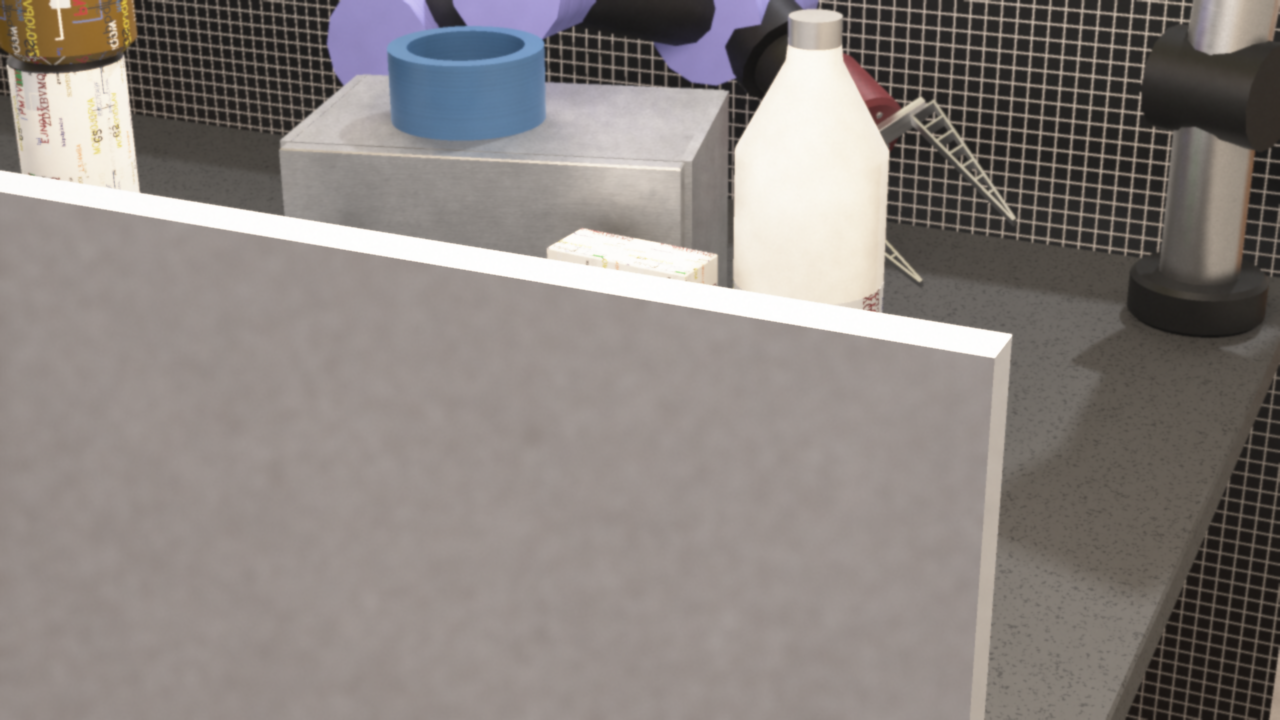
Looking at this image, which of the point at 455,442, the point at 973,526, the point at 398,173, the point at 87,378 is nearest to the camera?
the point at 973,526

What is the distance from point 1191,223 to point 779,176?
0.488 metres

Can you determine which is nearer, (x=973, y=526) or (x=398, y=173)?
(x=973, y=526)

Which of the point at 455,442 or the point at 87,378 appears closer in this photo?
the point at 455,442

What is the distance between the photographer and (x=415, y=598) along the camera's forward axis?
760mm

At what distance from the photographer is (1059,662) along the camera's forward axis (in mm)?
1074

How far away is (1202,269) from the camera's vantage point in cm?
147.9

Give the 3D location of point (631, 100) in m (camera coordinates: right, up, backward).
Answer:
(-0.006, 0.173, -1.334)

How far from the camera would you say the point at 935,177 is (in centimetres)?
181.7

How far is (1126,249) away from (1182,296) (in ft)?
0.981

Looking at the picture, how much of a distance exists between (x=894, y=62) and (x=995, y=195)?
427 millimetres

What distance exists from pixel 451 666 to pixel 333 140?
0.568m

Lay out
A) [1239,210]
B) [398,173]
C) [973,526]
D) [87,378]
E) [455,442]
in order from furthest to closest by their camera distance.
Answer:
[1239,210]
[398,173]
[87,378]
[455,442]
[973,526]

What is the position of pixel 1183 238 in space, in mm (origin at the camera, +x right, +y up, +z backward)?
(402, 90, -1477)

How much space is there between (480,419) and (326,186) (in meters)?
0.565

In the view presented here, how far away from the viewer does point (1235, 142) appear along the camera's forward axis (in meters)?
1.430

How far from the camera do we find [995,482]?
0.649 meters

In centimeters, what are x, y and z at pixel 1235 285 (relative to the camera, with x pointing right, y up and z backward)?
(44.3, 5.5, -148.3)

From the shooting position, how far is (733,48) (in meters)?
1.496

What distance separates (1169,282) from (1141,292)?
0.022 meters

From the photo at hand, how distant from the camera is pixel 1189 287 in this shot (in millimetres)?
1480

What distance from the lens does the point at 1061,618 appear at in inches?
43.94

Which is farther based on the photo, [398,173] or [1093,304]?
[1093,304]
